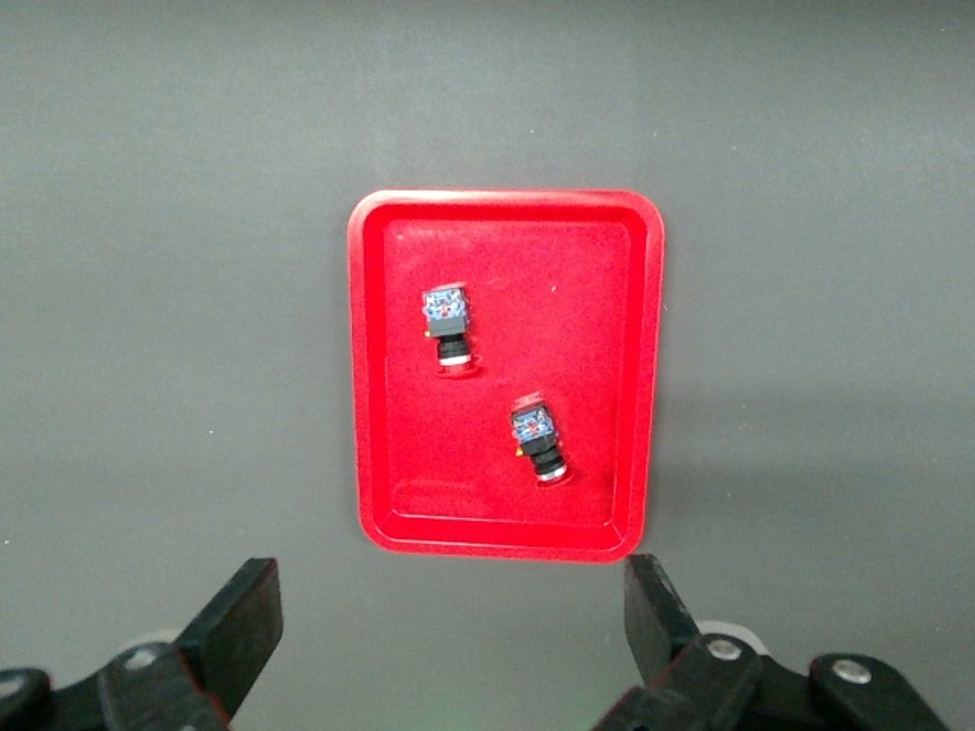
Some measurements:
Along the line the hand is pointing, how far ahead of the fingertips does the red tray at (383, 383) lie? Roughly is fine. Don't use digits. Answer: thirty-nine centimetres
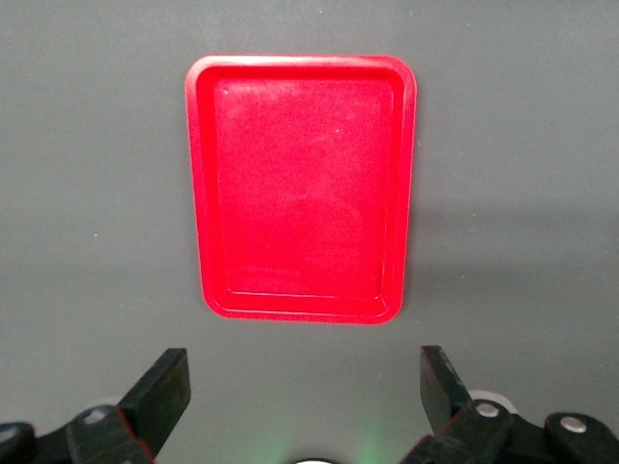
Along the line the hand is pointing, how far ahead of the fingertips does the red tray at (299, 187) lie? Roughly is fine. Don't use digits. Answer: thirty-five centimetres
